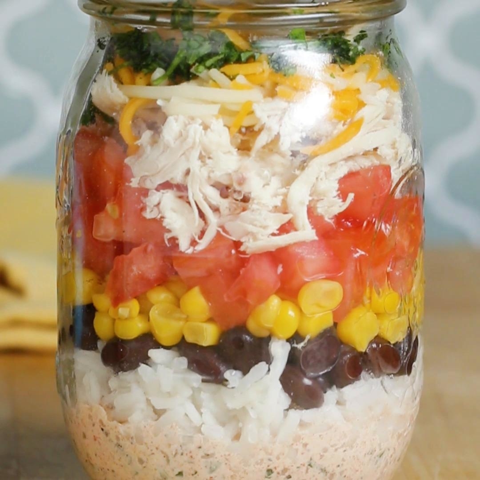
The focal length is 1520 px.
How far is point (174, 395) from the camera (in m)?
0.330
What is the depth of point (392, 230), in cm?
34.5
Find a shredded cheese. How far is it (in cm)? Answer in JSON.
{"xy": [193, 93], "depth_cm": 31.8}
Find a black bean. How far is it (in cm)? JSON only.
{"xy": [127, 352], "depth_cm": 33.3}
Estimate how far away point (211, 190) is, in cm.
31.9
